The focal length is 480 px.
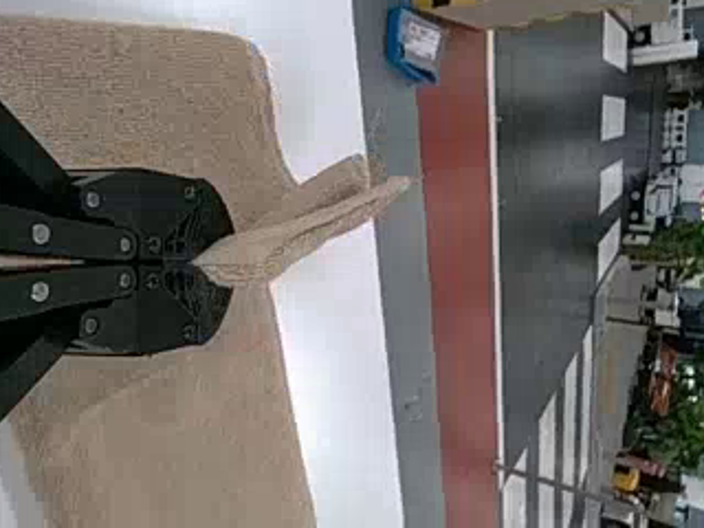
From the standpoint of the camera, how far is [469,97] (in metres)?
2.637

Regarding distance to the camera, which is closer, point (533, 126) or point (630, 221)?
point (533, 126)

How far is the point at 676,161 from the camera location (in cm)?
1124.4

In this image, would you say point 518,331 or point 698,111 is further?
point 698,111

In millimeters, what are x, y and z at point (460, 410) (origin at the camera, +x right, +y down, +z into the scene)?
(683, 913, 2924)

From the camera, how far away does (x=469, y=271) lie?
2.854 m

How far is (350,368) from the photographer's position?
46.9 centimetres

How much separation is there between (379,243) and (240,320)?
1.727 m

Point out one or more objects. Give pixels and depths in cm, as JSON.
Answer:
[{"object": "blue box", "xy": [416, 45], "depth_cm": 184.5}]

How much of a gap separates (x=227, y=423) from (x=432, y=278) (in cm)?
218.9

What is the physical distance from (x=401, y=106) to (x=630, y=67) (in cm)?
695.0

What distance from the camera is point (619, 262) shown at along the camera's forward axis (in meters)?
7.203

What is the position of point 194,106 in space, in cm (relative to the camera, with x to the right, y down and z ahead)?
(-10.0, -10.1, 31.6)

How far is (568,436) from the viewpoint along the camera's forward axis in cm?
534.8

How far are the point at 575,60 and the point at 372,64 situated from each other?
351.5cm

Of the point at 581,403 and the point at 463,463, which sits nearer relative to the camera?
the point at 463,463

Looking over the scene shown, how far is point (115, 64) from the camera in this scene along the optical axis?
0.276 m

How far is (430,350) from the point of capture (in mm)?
2529
